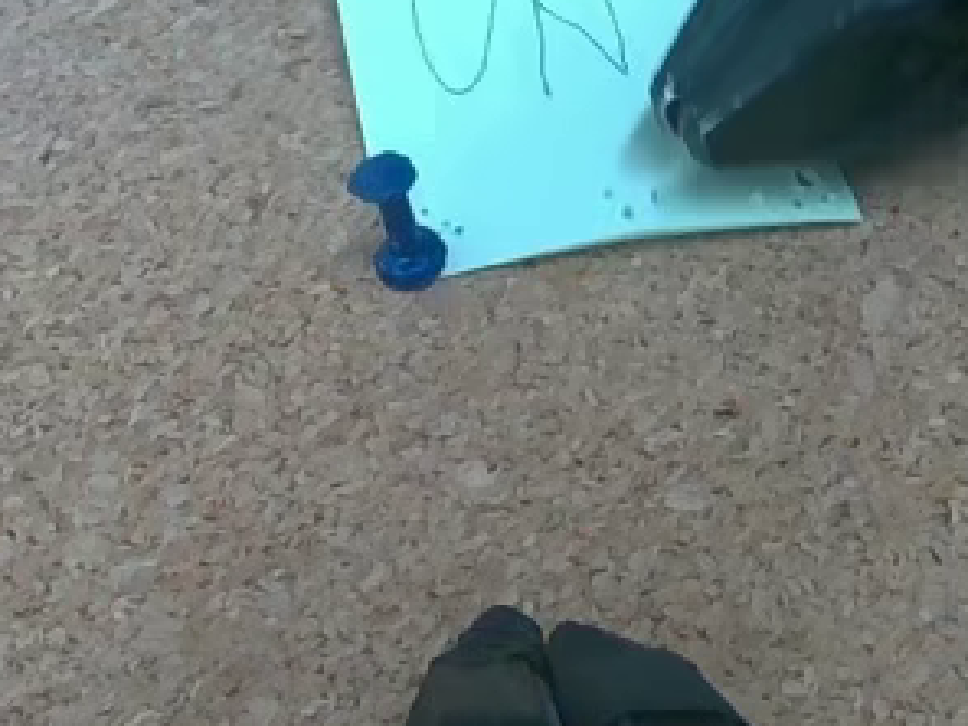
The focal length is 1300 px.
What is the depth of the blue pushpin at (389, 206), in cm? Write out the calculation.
Actual size ≈ 1.4 cm
Endpoints: (369, 157), (423, 287)
Size in pixels = √((423 − 369)² + (287 − 157)²) = 141 px
Distance = focal length × actual size ÷ size in pixels = 1300 × 1.4 ÷ 141 = 12.9 cm
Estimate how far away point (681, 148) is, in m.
0.144
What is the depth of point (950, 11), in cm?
11.8
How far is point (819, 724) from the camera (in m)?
0.105
